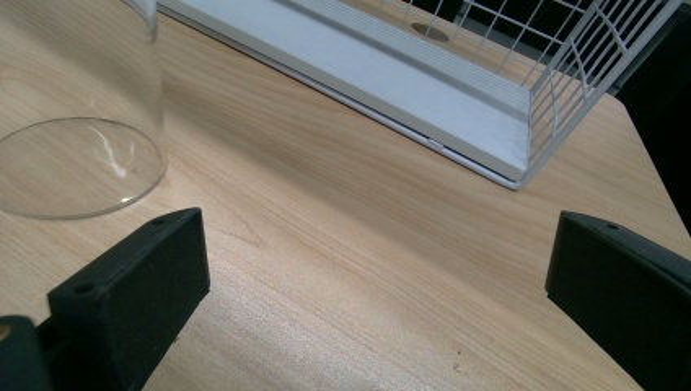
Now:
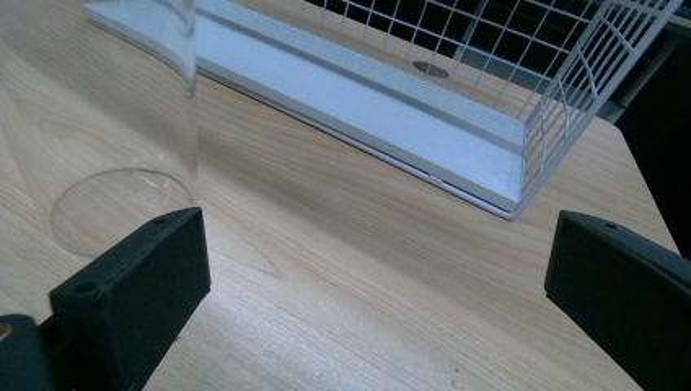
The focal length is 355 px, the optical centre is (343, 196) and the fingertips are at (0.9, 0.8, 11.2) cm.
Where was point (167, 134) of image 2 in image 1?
[129, 81]
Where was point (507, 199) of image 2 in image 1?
[513, 167]
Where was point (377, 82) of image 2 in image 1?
[374, 38]
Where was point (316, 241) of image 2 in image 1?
[303, 206]
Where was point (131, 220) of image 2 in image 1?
[85, 177]
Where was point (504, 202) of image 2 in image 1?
[509, 171]
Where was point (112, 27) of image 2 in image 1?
out of view
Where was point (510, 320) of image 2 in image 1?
[517, 297]
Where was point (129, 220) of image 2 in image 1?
[83, 177]
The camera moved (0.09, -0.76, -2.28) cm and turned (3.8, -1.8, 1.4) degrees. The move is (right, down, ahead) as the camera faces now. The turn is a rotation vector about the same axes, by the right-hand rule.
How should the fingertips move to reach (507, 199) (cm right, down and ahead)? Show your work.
In image 1: (513, 167)
Lens distortion: small
Without the rotation = (513, 167) rotated by (-3.8, 1.8, -1.4) degrees = (526, 186)
Shift in x = 526 - 507 = 19 px
Pixels from centre = 526 - 343 = 183 px
Depth = (focal length · move right - pixels from centre · move ahead) / shift = (355 · 0.09 - 183 · (-2.28)) / 19 = (31.95 - (-417.24)) / 19 = 449.19 / 19 = 23.6 cm
Right of the camera = (x - centre x) · depth / focal length = (507 - 343) · 23.6 / 355 = 10.9 cm
Down from the camera = (y - centre y) · depth / focal length = (199 - 196) · 23.6 / 355 = 0.2 cm
Offset = (right, down, depth) - fingertips = (10.9, 0.2, 23.6) - (0.9, 0.8, 11.2) = (10.0, -0.6, 12.4) cm
Is that point where the fingertips would close? no
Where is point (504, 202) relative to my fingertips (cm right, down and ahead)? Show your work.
In image 1: (509, 171)
Lens distortion: small
Without the rotation = (509, 171) rotated by (-3.8, 1.8, -1.4) degrees = (522, 190)
Shift in x = 522 - 504 = 18 px
Pixels from centre = 522 - 343 = 179 px
Depth = (focal length · move right - pixels from centre · move ahead) / shift = (355 · 0.09 - 179 · (-2.28)) / 18 = (31.95 - (-408.12)) / 18 = 440.07 / 18 = 24.4 cm
Right of the camera = (x - centre x) · depth / focal length = (504 - 343) · 24.4 / 355 = 11.1 cm
Down from the camera = (y - centre y) · depth / focal length = (202 - 196) · 24.4 / 355 = 0.4 cm
Offset = (right, down, depth) - fingertips = (11.1, 0.4, 24.4) - (0.9, 0.8, 11.2) = (10.2, -0.4, 13.2) cm
Is that point where the fingertips would close? no
